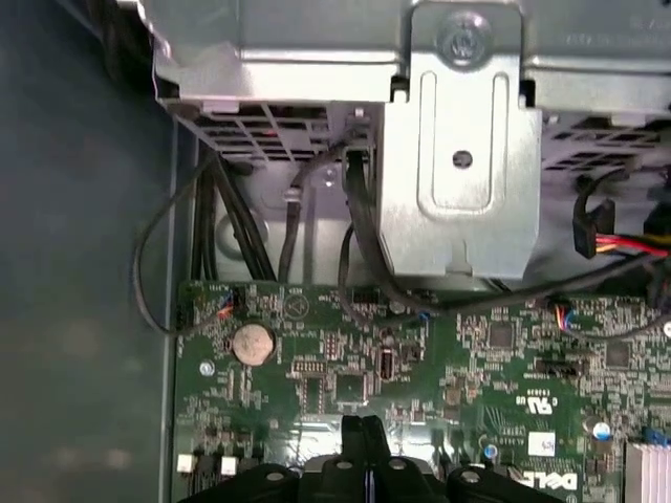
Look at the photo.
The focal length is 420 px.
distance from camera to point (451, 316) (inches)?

approximately 8.1 in

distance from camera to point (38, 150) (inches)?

approximately 4.6 in

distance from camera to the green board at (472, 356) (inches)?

approximately 8.1 in

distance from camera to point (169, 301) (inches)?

approximately 8.0 in

